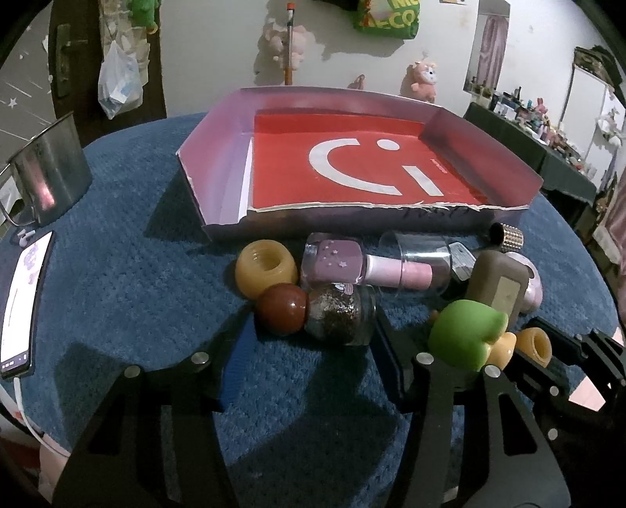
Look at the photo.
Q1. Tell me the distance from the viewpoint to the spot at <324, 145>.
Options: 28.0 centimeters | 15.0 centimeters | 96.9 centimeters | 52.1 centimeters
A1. 28.0 centimeters

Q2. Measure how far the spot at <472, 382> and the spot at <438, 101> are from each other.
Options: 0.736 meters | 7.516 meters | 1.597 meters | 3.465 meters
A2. 1.597 meters

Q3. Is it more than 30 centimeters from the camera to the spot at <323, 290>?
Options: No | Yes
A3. No

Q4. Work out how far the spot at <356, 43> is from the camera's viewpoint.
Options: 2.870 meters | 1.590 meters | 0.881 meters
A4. 0.881 meters

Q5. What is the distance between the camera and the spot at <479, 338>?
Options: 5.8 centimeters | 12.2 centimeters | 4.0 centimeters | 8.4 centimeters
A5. 8.4 centimeters

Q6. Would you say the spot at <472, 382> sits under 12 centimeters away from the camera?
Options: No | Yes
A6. Yes

